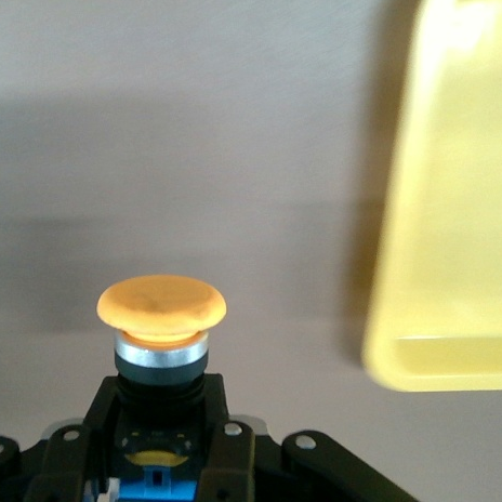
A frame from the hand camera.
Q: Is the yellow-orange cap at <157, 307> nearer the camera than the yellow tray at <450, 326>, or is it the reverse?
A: The yellow-orange cap is nearer.
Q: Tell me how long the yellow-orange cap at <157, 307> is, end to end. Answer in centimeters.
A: I'd put the yellow-orange cap at <157, 307> at 3.8 centimeters.
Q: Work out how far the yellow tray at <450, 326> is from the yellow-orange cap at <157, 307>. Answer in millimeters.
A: About 270 millimeters, straight-line.
